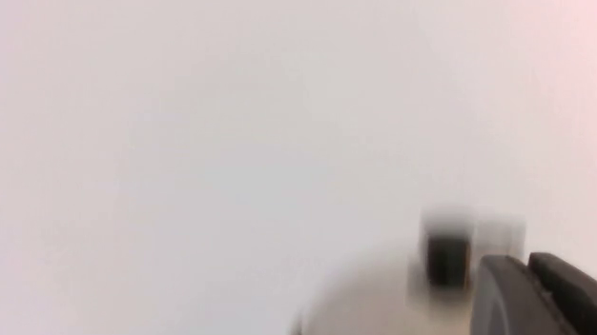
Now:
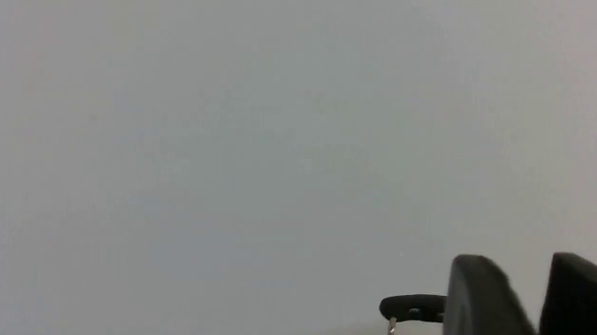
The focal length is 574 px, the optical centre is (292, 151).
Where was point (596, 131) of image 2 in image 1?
out of view
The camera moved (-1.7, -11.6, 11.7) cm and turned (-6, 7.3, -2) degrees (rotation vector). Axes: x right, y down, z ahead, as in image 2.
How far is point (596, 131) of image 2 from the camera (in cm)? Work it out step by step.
Same point in image 1: out of view, so can't triangulate
Depth by eye ≈ 53.6 cm
